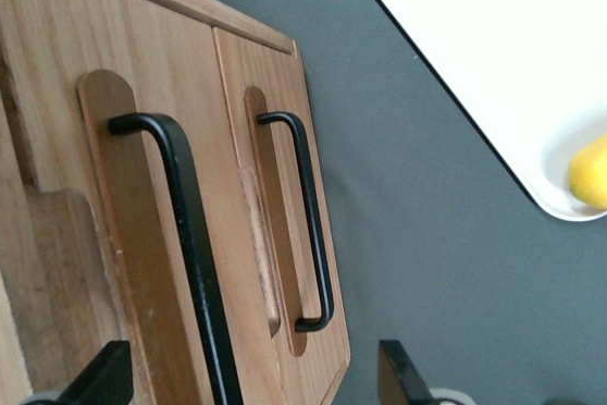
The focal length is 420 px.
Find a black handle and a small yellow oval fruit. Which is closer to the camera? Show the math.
Black handle: at (169, 135), depth ~ 16.6 cm
Small yellow oval fruit: at (594, 166), depth ~ 30.4 cm
Depths: 16.6 < 30.4
Closer: black handle
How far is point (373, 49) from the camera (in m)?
0.393
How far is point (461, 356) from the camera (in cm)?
41.3
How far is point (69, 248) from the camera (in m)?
0.161
